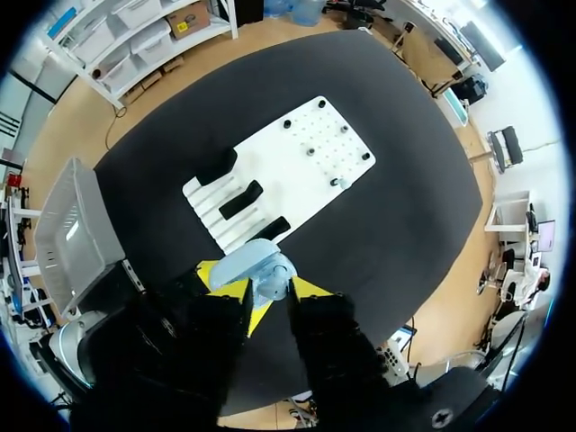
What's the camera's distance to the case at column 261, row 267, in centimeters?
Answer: Roughly 10.4 centimeters.
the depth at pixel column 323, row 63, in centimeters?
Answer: Roughly 31.1 centimeters.
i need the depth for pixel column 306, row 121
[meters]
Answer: Roughly 0.296 meters.
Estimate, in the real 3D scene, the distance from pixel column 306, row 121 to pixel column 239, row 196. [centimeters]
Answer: Roughly 17.1 centimeters.
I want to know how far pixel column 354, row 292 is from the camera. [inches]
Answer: Roughly 11.4 inches.
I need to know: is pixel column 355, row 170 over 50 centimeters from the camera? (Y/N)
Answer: N.
